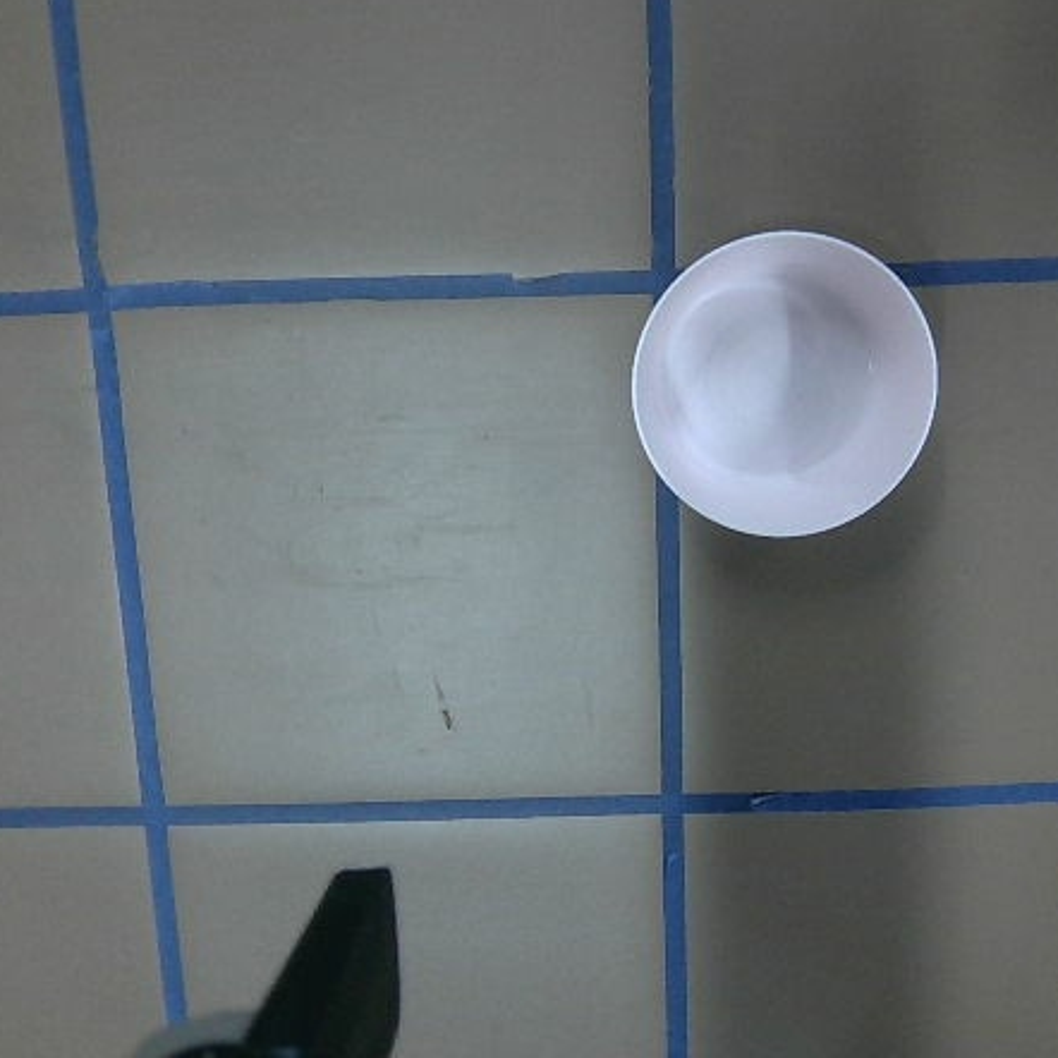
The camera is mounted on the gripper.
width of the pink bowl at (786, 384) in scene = 12 cm
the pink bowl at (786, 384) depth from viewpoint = 47 cm
